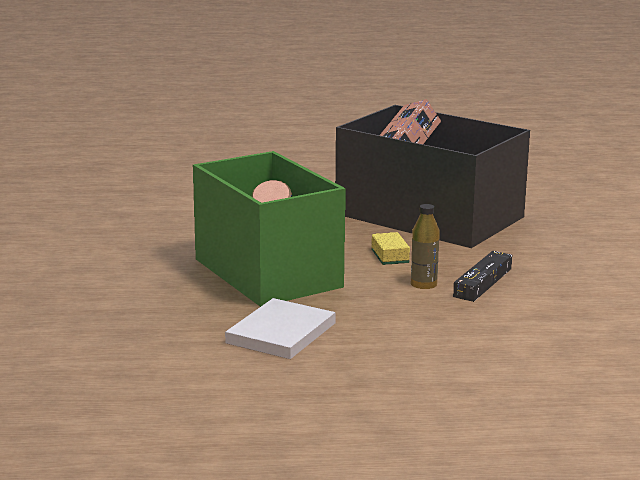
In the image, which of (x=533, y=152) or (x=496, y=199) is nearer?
(x=496, y=199)

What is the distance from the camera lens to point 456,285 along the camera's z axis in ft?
8.55

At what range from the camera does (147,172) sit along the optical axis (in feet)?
11.09

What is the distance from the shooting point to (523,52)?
4770 mm

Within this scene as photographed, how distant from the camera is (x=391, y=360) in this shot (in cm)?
234.5

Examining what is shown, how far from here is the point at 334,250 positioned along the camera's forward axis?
2.62m

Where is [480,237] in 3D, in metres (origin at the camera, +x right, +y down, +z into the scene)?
(0.368, -0.006, 2.904)

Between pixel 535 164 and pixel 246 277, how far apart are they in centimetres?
118.0

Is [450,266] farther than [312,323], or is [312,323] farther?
[450,266]

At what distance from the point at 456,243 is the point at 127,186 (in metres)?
0.90

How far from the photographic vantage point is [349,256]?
111.30 inches

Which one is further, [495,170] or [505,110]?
[505,110]

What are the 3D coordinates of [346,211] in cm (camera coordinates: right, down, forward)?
(6.4, -6.9, 306.1)

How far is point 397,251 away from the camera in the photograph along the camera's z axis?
9.110 ft

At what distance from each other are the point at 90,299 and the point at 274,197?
43.7cm

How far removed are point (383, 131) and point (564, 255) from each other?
0.53 m

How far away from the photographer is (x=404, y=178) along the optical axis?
2.93m
